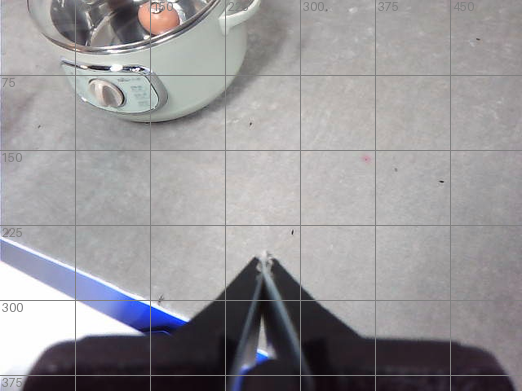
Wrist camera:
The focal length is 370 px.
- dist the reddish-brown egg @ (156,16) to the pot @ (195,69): 0.116m
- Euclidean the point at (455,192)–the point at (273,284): 0.381m
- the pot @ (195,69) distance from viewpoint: 0.425m
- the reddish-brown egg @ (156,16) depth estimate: 0.475m
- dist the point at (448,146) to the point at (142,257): 0.384m
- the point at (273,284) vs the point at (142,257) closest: The point at (273,284)
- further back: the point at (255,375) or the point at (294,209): The point at (294,209)
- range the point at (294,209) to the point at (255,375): 0.350m
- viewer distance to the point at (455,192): 0.421m
